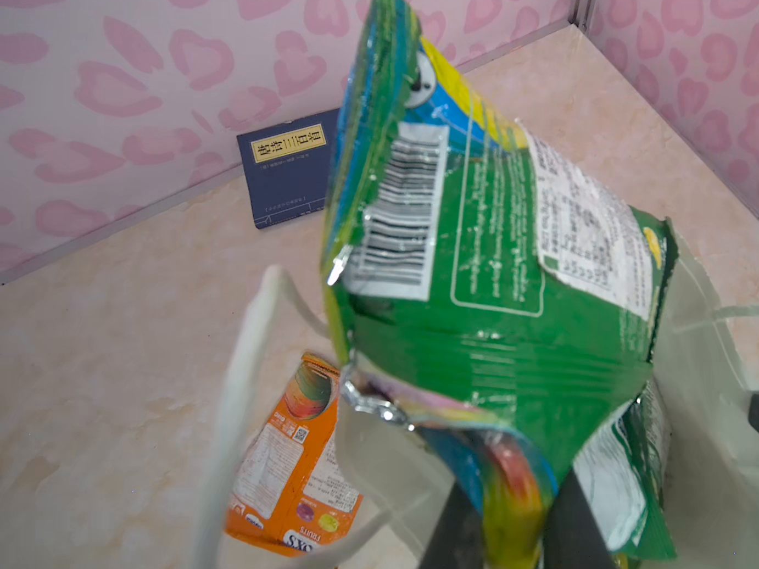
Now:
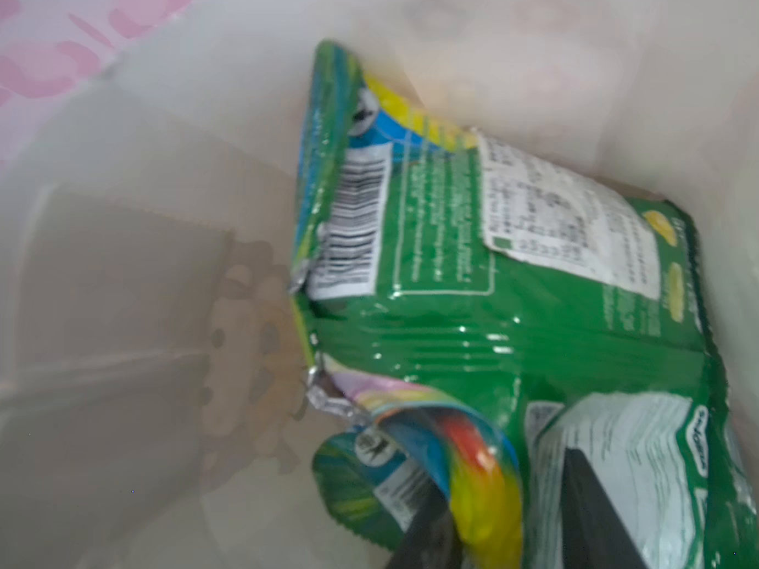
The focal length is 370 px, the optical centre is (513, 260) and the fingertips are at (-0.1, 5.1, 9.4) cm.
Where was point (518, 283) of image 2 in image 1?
[562, 306]
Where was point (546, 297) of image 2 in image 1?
[582, 323]
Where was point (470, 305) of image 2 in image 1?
[523, 326]
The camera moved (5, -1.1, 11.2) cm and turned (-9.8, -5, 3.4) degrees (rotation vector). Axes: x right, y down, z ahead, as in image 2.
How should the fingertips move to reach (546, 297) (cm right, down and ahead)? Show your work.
In image 1: (582, 323)
Lens distortion: small
With the camera's turn undone = (582, 323) rotated by (9.8, 5, -3.4) degrees = (617, 255)
Parallax in x = 617 - 546 = 71 px
Pixels from centre = 617 - 513 = 104 px
Depth = (focal length * move right - pixels from centre * move ahead) / parallax = (370 * 5 - 104 * 11.2) / 71 = (1850 - 1164.8) / 71 = 685.2 / 71 = 9.7 cm
Right of the camera = (x - centre x) * depth / focal length = (546 - 513) * 9.7 / 370 = 0.9 cm
Down from the camera = (y - centre y) * depth / focal length = (297 - 260) * 9.7 / 370 = 1.0 cm
From the fingertips = (right, down, depth) - fingertips = (0.9, 1.0, 9.7) - (-0.1, 5.1, 9.4) = (1.0, -4.1, 0.3) cm
Between the fingers? no
